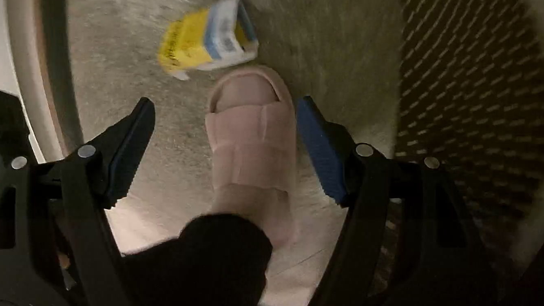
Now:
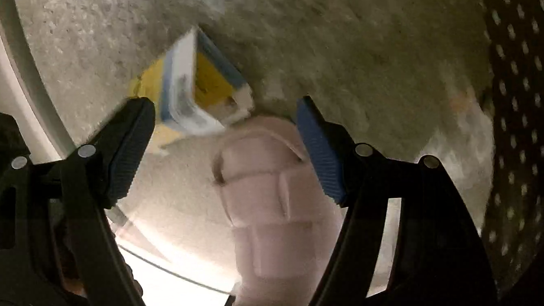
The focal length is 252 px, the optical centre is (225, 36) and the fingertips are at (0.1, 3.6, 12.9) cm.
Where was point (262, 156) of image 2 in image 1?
[254, 91]
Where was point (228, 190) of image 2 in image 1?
[220, 116]
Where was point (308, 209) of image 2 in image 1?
[277, 138]
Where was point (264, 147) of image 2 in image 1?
[257, 84]
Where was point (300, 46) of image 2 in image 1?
[296, 21]
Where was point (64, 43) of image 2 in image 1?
out of view
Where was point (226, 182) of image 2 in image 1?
[220, 111]
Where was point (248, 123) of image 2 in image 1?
[249, 66]
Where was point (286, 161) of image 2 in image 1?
[270, 98]
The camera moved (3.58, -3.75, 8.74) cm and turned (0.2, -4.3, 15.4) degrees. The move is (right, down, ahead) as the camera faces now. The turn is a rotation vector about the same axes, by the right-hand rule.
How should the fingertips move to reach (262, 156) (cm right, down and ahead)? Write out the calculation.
Match in image 1: (254, 91)
Lens distortion: too large to triangulate
Depth by eye: about 15.6 cm
Right of the camera: about 2.5 cm
Down from the camera: about 8.1 cm
From the fingertips = (right, down, depth) - fingertips = (2.5, 8.1, 15.6) - (0.1, 3.6, 12.9) = (2.4, 4.5, 2.7) cm
If I closed now, would that point be between the fingertips? no
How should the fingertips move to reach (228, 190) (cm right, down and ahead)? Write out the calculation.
Match in image 1: (220, 116)
Lens distortion: too large to triangulate
Depth by eye: about 16.7 cm
Right of the camera: about 0.2 cm
Down from the camera: about 11.8 cm
From the fingertips = (right, down, depth) - fingertips = (0.2, 11.8, 16.7) - (0.1, 3.6, 12.9) = (0.1, 8.2, 3.8) cm
If I closed now, would that point be between the fingertips? no
